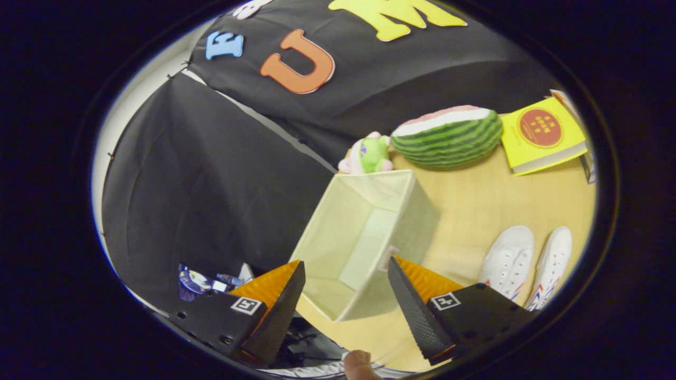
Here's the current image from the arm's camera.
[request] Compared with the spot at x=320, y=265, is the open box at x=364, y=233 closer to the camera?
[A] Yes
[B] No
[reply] B
